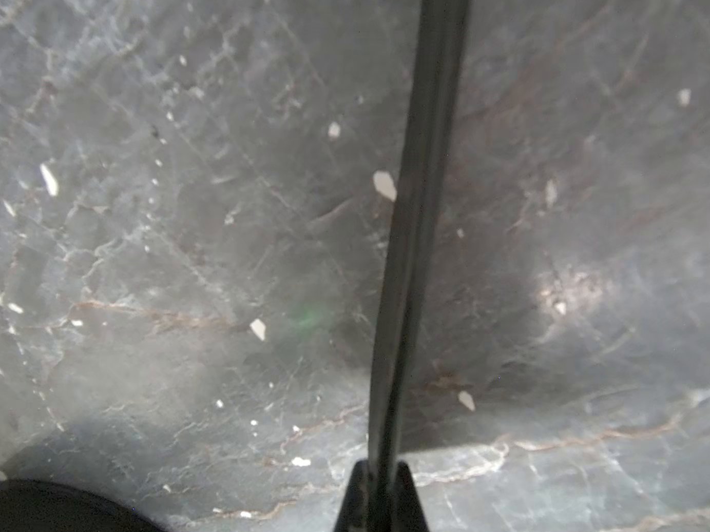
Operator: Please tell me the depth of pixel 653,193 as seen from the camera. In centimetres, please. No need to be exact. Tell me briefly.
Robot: Around 6 centimeters.
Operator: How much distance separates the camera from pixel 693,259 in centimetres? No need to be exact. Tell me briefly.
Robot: Roughly 6 centimeters from the viewpoint.
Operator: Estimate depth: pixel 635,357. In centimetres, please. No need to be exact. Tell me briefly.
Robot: Looks like 7 centimeters.
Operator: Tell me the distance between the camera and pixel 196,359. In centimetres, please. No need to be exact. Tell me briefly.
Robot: About 11 centimeters.
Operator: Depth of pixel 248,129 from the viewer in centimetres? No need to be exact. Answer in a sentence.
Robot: That's 8 centimeters.
